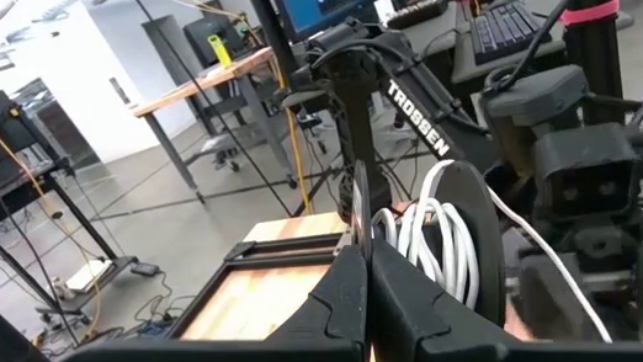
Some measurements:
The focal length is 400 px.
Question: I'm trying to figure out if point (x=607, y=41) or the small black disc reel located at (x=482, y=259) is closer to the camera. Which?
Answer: the small black disc reel located at (x=482, y=259)

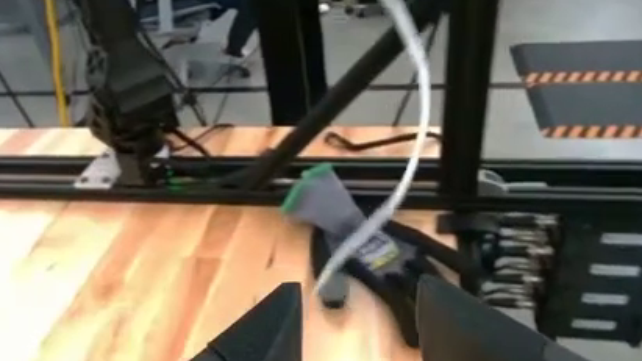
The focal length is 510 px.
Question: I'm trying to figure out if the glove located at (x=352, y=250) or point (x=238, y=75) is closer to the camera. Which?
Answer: the glove located at (x=352, y=250)

